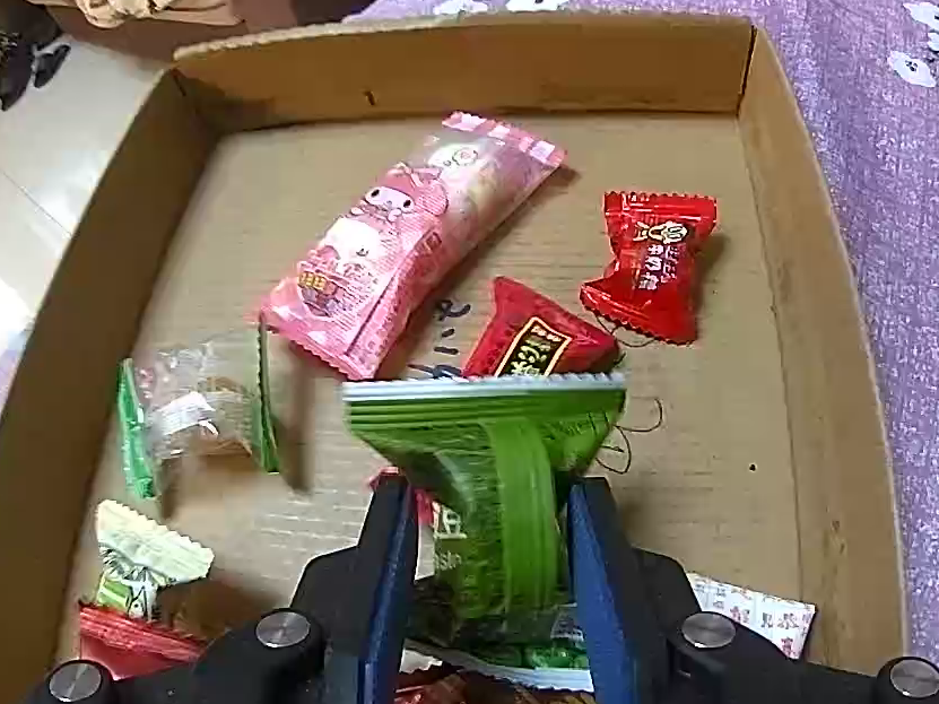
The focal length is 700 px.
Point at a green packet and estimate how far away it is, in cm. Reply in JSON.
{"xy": [497, 472], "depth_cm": 10.6}
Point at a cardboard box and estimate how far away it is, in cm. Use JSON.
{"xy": [790, 168], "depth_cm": 17.1}
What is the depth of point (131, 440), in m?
0.168
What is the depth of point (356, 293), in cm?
17.7
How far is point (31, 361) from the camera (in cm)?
16.6
